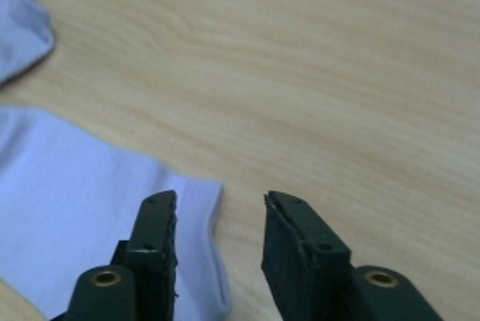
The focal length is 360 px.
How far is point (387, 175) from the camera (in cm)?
16.4
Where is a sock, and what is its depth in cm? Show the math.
Position in the image: (32, 193)
Endpoints: (24, 296), (132, 153)
Apparent span = √((132 − 24)² + (296 − 153)²) = 179 px
Real span ≈ 8.1 cm
Distance from the camera = focal length × real span ÷ apparent span = 360 × 8.1 ÷ 179 = 16.3 cm
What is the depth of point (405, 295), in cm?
6.4
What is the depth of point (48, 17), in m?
0.229
